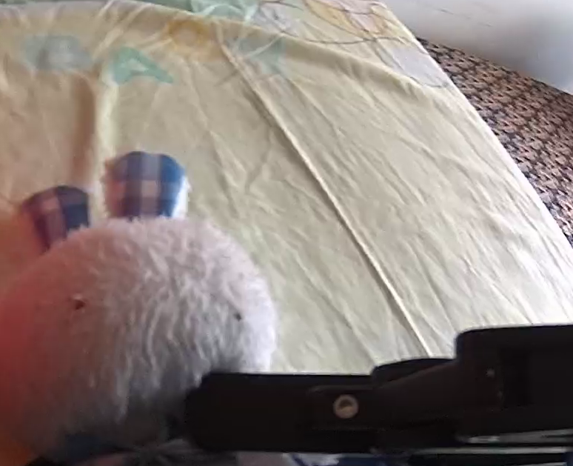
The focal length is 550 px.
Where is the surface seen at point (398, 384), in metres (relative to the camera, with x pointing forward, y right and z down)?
(0.103, 0.022, 0.029)

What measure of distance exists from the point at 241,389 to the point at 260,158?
0.176 metres

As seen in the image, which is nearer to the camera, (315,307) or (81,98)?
(315,307)

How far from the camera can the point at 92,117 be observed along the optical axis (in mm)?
251

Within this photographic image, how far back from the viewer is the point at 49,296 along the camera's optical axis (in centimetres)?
11.5

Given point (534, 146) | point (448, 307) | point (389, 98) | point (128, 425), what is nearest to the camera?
point (128, 425)

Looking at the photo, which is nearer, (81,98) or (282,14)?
(81,98)

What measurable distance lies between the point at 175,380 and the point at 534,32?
105.7cm

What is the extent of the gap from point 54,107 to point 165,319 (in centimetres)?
17.5

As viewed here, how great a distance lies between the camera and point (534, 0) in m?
0.878

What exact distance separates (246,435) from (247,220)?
0.141m

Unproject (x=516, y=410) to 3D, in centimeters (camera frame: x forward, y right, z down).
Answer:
(8.2, 3.9, 2.7)

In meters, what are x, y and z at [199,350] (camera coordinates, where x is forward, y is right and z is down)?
(0.120, -0.019, 0.026)

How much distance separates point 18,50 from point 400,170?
0.225 meters

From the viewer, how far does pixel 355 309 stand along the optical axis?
233 millimetres

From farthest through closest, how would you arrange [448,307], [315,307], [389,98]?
[389,98]
[448,307]
[315,307]

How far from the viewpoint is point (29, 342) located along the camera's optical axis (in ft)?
0.362

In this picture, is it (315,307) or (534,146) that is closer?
(315,307)

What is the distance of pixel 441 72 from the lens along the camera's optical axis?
438 mm

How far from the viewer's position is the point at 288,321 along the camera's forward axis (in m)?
0.216

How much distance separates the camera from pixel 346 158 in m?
0.302

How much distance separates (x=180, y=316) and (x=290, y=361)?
9.3 cm

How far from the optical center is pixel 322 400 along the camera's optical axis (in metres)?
0.110
